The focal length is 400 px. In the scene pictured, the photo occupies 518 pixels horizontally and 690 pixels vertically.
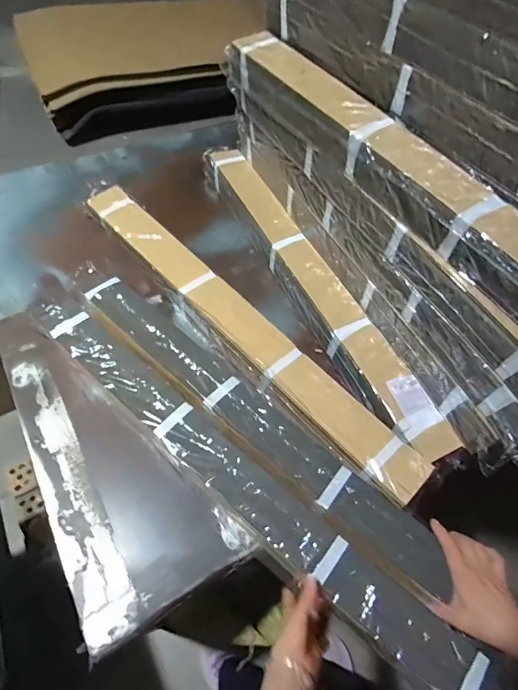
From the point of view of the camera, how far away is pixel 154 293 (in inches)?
38.62

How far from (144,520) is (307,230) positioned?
29.58 inches

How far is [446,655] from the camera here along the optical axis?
0.555m

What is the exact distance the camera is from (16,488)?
125.1 centimetres

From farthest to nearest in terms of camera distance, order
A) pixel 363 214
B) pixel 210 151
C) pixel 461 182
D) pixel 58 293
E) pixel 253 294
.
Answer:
pixel 210 151 → pixel 253 294 → pixel 58 293 → pixel 363 214 → pixel 461 182

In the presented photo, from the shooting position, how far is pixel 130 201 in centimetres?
101.9

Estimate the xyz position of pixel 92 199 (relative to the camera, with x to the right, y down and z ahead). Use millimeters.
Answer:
(-426, -372, 1022)

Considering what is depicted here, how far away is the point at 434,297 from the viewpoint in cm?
70.2

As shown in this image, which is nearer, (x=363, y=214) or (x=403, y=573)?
(x=403, y=573)

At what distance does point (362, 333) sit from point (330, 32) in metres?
0.609

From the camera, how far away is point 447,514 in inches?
82.04

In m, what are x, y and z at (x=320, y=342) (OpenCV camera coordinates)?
(0.142, -0.005, 0.927)

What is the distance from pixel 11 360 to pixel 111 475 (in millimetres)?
355

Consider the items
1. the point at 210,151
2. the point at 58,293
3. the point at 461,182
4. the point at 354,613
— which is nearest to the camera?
the point at 354,613

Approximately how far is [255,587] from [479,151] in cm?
100.9

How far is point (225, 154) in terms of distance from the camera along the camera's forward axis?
119.8 cm

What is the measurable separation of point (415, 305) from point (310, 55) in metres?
0.599

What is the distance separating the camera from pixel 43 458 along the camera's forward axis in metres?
0.748

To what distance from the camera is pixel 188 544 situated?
2.241 ft

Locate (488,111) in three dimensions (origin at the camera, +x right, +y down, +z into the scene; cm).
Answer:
(36.3, -37.0, 63.3)

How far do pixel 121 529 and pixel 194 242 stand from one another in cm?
76.4

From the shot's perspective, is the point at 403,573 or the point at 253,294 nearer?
the point at 403,573

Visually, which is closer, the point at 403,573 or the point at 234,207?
the point at 403,573
